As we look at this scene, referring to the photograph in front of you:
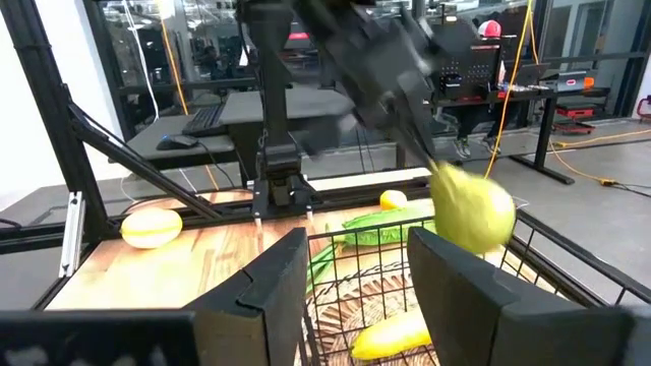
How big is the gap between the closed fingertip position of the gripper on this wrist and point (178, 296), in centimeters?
45.6

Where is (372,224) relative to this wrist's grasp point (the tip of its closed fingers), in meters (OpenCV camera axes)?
(0.057, 0.051, 0.440)

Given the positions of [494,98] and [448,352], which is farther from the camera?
[494,98]

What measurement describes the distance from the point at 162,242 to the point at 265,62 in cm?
37.0

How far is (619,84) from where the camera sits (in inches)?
154.45

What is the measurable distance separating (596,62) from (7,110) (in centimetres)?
563.7

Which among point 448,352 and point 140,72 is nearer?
point 448,352

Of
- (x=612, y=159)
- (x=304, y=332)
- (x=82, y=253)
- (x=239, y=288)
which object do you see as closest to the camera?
(x=239, y=288)

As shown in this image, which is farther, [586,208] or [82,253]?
[586,208]

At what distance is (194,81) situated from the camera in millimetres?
3273

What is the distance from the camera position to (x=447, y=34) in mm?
276

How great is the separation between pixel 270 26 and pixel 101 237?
0.50 meters

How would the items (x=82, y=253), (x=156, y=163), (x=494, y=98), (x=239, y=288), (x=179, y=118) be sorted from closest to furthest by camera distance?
(x=239, y=288) < (x=82, y=253) < (x=156, y=163) < (x=179, y=118) < (x=494, y=98)

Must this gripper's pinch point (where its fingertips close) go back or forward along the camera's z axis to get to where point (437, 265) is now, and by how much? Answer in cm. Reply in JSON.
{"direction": "back", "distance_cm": 2.7}

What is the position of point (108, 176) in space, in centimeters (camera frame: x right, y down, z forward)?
(-195.9, -5.0, 286.3)

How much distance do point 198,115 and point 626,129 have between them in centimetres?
465.8

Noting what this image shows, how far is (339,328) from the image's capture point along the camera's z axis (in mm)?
404

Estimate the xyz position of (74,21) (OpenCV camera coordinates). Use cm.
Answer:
(-216.4, -134.8, 274.3)

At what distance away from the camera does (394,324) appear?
1.191ft

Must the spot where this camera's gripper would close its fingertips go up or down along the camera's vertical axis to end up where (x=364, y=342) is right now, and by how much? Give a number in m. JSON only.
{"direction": "down", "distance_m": 0.153}

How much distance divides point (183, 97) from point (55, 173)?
4.194ft

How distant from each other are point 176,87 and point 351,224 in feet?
10.83

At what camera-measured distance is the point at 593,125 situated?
3915 mm

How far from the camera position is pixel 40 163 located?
2659 millimetres

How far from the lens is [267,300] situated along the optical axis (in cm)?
6.0

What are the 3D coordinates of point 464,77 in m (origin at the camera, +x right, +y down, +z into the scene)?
(0.868, -0.685, 2.155)

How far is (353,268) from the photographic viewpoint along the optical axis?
51.2 cm
